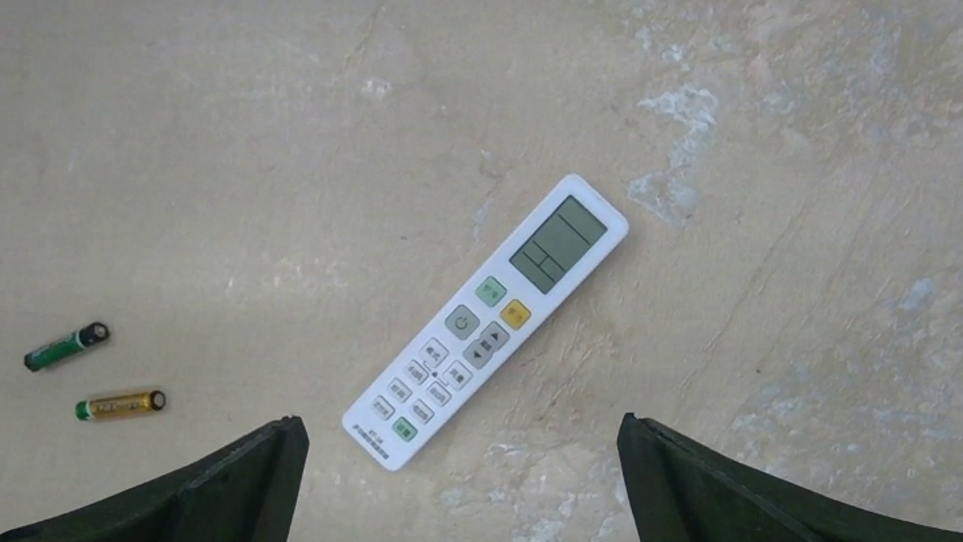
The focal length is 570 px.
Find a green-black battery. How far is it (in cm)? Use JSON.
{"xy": [91, 335], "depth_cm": 27.7}
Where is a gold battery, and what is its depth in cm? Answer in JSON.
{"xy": [143, 402], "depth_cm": 27.5}
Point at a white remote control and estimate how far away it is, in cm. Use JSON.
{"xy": [573, 230], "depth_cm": 23.6}
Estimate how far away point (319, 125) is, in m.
0.265
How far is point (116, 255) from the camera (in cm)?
28.1
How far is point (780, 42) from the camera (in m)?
0.239
